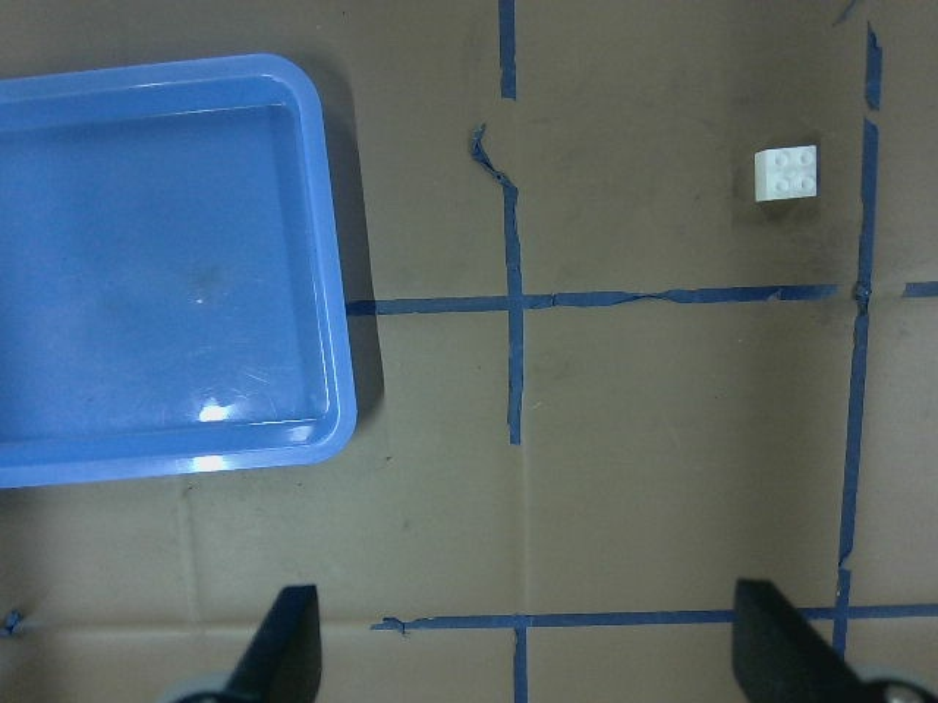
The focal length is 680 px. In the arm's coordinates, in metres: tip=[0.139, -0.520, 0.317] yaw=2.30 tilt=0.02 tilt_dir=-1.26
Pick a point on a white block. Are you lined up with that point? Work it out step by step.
White block: pixel (786, 172)
Going straight down, the gripper lands at: (499, 386)
Offset right in the picture ≈ 0.184 m
Offset up in the picture ≈ 0.140 m
Picture right, in the arm's axes = (cos(yaw), sin(yaw)) = (cos(2.30), sin(2.30)) = (-0.666, 0.746)
Picture up, in the arm's axes = (-sin(yaw), cos(yaw)) = (-0.746, -0.666)
Move = offset right × picture right + offset up × picture up = 0.184 × (-0.666, 0.746) + 0.140 × (-0.746, -0.666) = (-0.227, 0.044) m
Goal = tip + move = (0.139, -0.520) + (-0.227, 0.044) = (-0.088, -0.476) m
Length of the move = √((-0.227)² + 0.044²) = 0.231 m
Lined up (within 0.02 m)? 0.231 ≥ 0.02, so no
